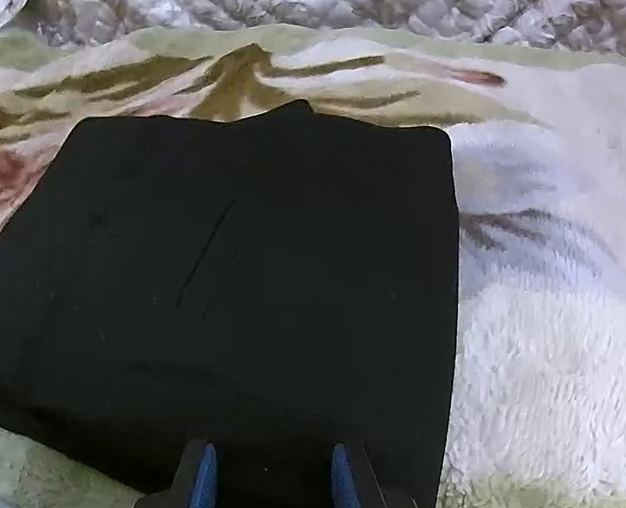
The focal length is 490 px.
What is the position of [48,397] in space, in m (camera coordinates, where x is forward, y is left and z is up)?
(0.139, 0.087, -0.045)

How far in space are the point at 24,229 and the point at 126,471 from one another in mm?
128

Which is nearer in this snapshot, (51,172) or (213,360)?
(213,360)

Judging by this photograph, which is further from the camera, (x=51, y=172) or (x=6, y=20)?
(x=6, y=20)

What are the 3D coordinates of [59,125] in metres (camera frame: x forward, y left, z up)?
(0.375, 0.215, 0.120)

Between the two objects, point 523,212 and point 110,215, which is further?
point 523,212

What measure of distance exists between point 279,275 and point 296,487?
0.241 ft

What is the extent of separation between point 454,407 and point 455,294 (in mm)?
40

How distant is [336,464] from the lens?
4.19 inches

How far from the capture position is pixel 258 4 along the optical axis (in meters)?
0.487

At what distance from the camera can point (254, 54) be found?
41.9 centimetres

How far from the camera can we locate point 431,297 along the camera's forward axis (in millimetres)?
163

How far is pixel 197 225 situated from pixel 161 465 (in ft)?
0.311

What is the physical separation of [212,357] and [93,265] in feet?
0.226

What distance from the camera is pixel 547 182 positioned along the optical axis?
0.783ft

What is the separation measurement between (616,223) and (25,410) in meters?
0.275

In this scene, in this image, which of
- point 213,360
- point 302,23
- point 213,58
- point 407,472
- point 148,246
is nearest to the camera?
point 407,472

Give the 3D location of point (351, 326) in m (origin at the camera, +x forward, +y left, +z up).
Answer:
(0.153, -0.012, -0.023)

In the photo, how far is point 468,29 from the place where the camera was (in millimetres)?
456

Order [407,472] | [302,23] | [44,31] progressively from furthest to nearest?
[44,31]
[302,23]
[407,472]

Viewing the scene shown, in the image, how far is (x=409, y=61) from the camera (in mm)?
354

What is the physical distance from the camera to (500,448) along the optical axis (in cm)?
13.4

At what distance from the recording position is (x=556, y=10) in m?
0.408
